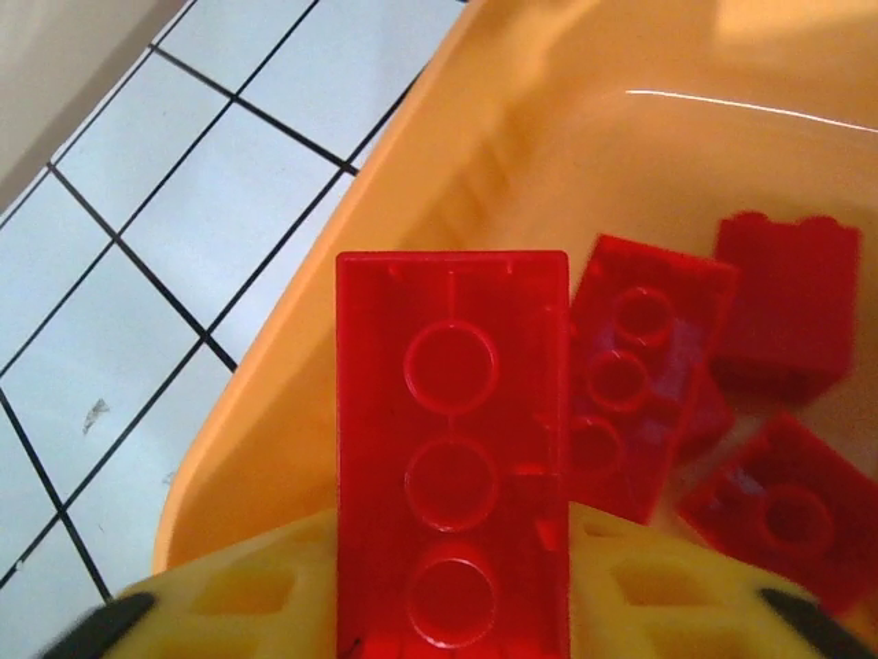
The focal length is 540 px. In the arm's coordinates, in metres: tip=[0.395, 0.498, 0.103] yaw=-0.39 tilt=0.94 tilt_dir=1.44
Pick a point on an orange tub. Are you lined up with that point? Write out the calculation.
Orange tub: pixel (295, 371)
Where the gripper would land, going straight down: (450, 535)
Error right in the picture ≈ -0.055 m
Error up in the picture ≈ 0.048 m
Picture right, in the arm's axes = (cos(yaw), sin(yaw)) = (cos(-0.39), sin(-0.39)) = (0.925, -0.380)
Picture up, in the arm's axes = (-sin(yaw), cos(yaw)) = (0.380, 0.925)
Move = error right · picture right + error up · picture up = -0.055 · (0.925, -0.380) + 0.048 · (0.380, 0.925) = (-0.033, 0.065) m
Goal = tip + move = (0.395, 0.498) + (-0.033, 0.065) = (0.362, 0.563) m
Distance to move = √((-0.033)² + 0.065²) = 0.073 m
Lined up (within 0.02 m)? 0.073 ≥ 0.02, so no
